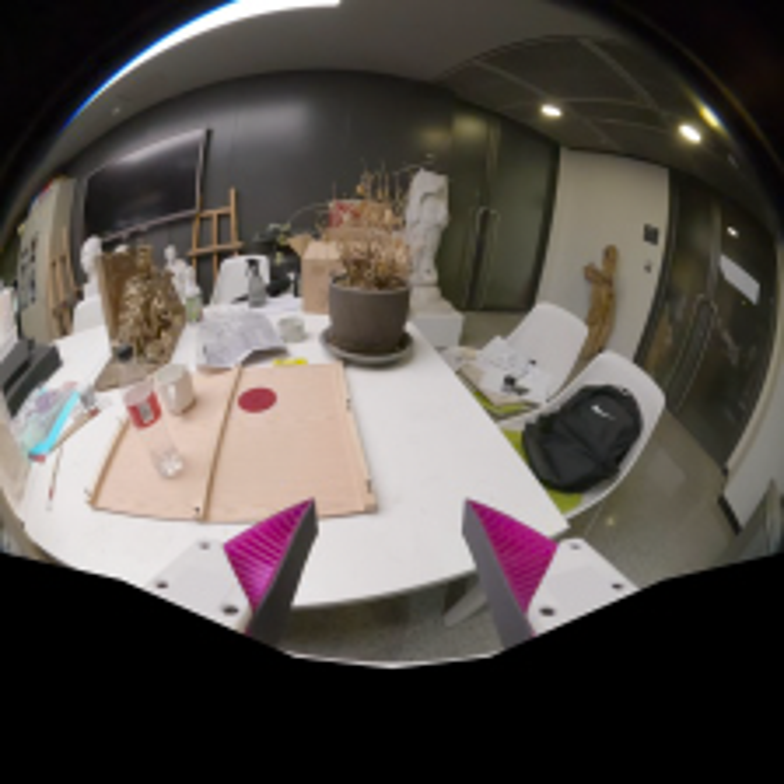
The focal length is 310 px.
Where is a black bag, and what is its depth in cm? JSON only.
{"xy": [582, 446], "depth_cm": 84.6}
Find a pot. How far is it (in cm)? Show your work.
Position in the image: (362, 323)
Edges: (330, 315), (403, 323)
Apparent size = √((403 − 330)² + (323 − 315)²) = 73 px
True size ≈ 19.4 cm
Depth = focal length × true size / apparent size = 310 × 19.4 / 73 = 82.4 cm
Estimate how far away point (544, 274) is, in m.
3.638
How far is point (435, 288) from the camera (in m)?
2.406
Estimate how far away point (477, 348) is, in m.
2.782
